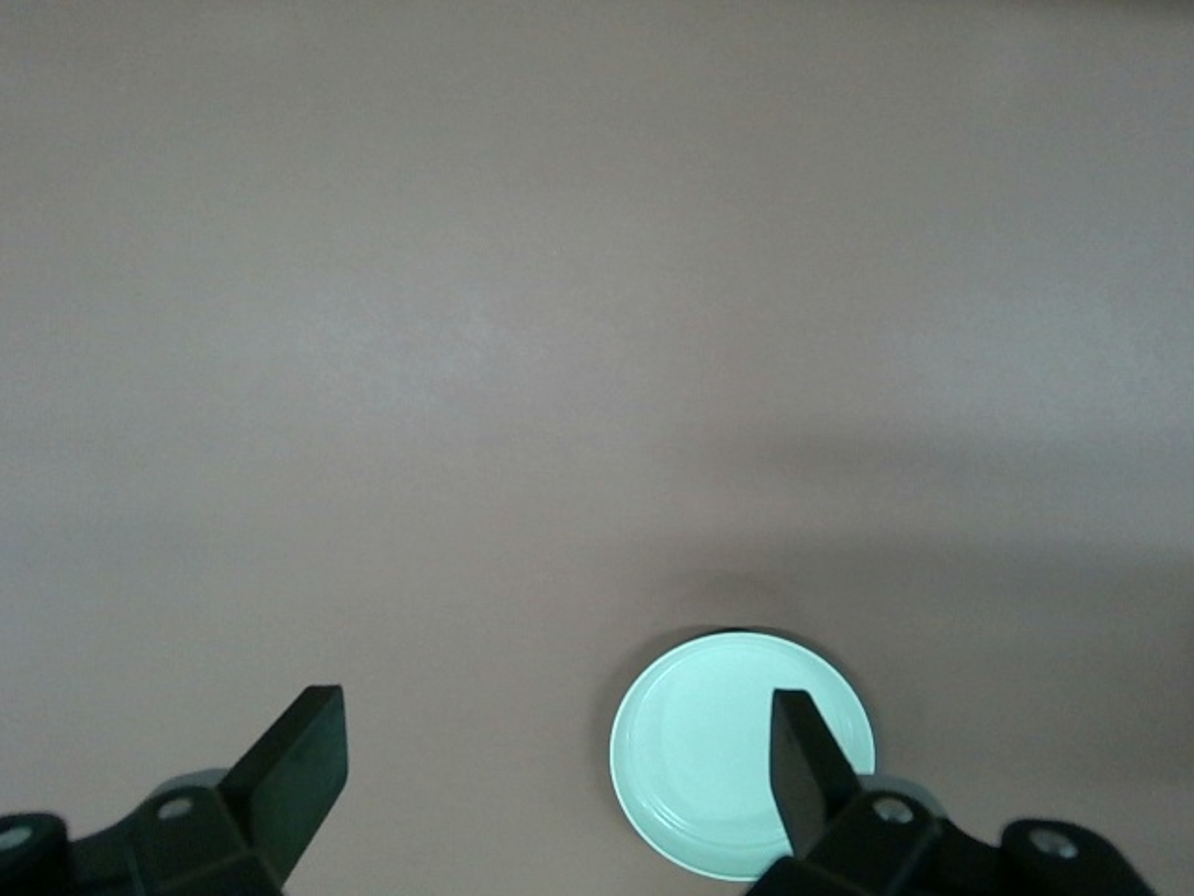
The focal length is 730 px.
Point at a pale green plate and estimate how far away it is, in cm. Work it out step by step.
Pixel: (691, 742)
Edge pixels: (643, 837), (821, 659)
Size in pixels = sqrt((821 - 643)^2 + (837 - 659)^2) = 252 px
Real size: about 18.7 cm
Depth = focal length * real size / size in pixels = 730 * 18.7 / 252 = 54.2 cm
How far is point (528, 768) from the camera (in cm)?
55.9
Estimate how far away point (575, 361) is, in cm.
52.5
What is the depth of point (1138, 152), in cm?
50.2
